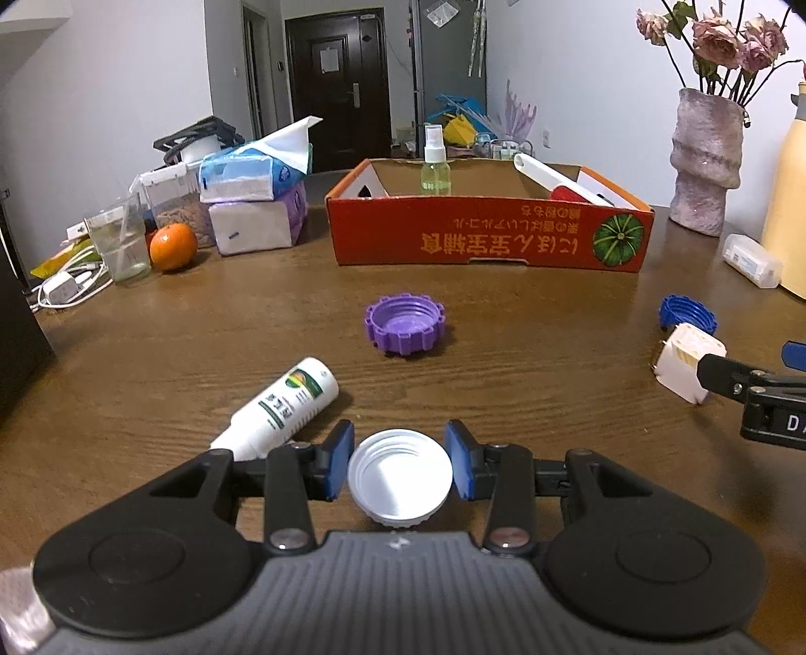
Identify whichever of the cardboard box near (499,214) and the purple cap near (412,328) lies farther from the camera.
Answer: cardboard box
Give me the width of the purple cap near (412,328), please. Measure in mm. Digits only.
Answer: 54
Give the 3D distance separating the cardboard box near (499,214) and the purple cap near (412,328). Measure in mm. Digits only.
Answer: 148
